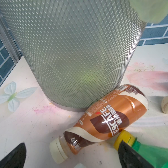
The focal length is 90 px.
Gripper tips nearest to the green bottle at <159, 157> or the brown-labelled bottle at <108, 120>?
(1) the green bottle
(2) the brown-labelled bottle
(2)
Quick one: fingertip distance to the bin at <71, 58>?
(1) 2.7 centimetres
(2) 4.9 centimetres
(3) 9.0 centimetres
(3)
